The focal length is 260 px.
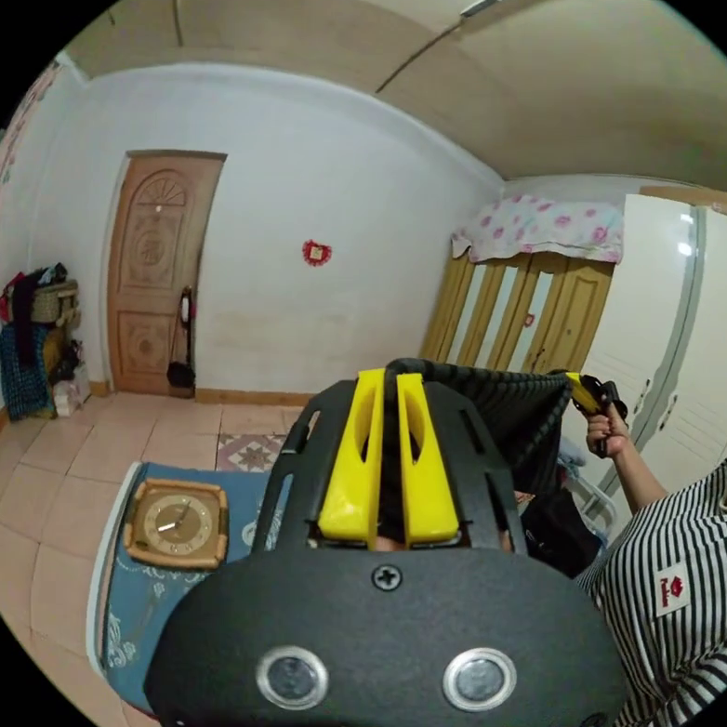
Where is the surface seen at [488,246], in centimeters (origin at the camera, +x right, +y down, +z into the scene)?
(133.1, -129.2, 249.2)

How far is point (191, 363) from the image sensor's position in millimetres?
2391

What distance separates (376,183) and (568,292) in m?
2.17

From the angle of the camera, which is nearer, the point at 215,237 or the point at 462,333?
the point at 215,237

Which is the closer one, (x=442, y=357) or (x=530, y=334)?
(x=530, y=334)

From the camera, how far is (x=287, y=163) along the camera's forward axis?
2.05 meters

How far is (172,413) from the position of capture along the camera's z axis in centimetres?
220.2

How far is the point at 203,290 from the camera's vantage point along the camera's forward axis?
2.23 meters

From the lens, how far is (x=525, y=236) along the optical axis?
2.01 m

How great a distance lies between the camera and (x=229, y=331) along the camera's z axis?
8.081ft

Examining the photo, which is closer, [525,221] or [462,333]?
[525,221]

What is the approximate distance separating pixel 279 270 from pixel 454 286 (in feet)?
6.62

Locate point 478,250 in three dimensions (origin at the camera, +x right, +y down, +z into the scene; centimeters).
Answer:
(128.0, -130.8, 265.4)

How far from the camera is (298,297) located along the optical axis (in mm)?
2626

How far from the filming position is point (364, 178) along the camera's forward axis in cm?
236.5

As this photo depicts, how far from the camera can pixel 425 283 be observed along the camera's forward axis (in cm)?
312.3

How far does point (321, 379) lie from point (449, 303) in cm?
181.8

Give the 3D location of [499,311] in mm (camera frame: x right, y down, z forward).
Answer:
(1421, -563, 2494)

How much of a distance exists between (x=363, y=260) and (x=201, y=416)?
232.4 centimetres

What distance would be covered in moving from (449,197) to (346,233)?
4.665 ft

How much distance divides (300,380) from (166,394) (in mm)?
1560
